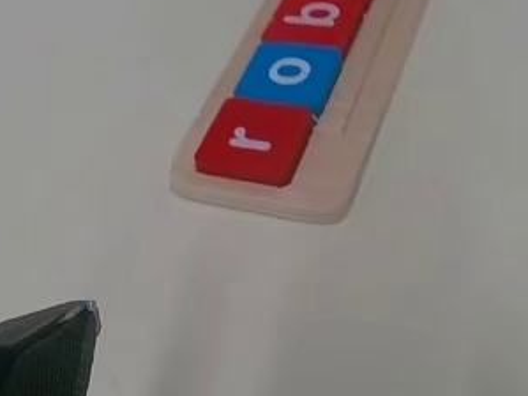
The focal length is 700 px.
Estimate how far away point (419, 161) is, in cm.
23.0
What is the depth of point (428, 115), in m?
0.24
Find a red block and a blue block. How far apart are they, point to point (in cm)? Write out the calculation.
Red block: pixel (255, 140), depth ≈ 23.9 cm
Blue block: pixel (295, 76), depth ≈ 25.3 cm
Difference in the image plane ≈ 2.9 cm
Depth difference = 25.3 - 23.9 = 1.4 cm
Straight-line distance = √(difference in the image plane² + depth difference²) = √(2.9² + 1.4²) = 3.2 cm
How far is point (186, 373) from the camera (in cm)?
19.8
